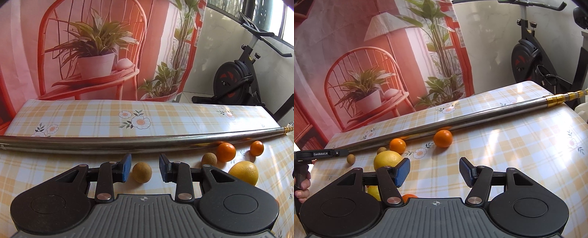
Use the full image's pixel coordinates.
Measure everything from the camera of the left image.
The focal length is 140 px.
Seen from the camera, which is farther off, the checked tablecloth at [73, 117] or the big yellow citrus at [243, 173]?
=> The checked tablecloth, by depth.
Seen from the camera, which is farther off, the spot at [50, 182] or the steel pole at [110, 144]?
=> The steel pole at [110, 144], by depth.
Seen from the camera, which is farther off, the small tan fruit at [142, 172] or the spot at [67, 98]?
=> The spot at [67, 98], by depth.
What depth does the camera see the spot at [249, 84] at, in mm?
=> Maybe 853 mm.
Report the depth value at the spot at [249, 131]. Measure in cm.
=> It's roughly 25.8 cm from the lens.
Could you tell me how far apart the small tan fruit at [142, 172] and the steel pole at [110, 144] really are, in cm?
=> 6.2 cm or so.
